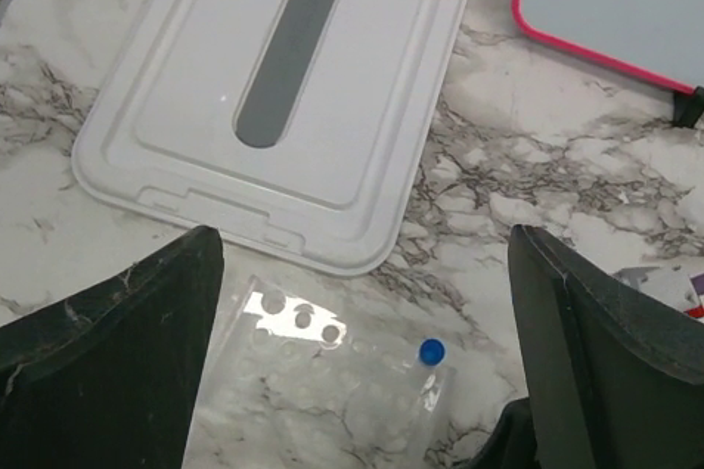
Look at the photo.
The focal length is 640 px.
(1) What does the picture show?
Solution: Two dark gripper fingers reach over a marble-patterned surface with a white plastic lid that has a grey strip, a clear plastic sheet with a small blue object on it, and part of a pink-edged item.
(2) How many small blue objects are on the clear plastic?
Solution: There is one.
(3) Looking down the gripper's axis, how far ahead of the tips is the white lid at (278,86)? Measure in centimeters.
Solution: 23.9 centimeters
(4) Am I to the right of the white lid at (278,86), meaning I should slide left? True or false?
Solution: true
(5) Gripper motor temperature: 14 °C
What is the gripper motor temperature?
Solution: 14 °C
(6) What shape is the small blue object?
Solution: Round
